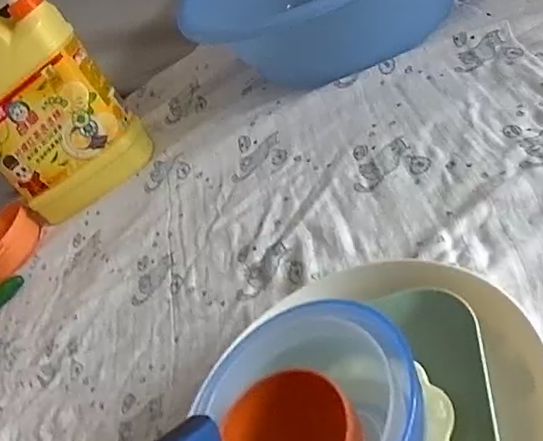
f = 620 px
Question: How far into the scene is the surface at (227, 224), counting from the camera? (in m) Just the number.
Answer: 0.46

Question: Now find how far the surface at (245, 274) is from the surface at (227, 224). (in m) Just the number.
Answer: 0.06

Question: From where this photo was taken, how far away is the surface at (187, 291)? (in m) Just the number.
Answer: 0.43

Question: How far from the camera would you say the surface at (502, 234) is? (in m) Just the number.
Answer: 0.30

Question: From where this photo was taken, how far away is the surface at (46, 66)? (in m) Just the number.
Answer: 0.54

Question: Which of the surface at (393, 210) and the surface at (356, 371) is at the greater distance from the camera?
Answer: surface at (393, 210)

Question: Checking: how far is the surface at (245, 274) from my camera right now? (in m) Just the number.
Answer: 0.41

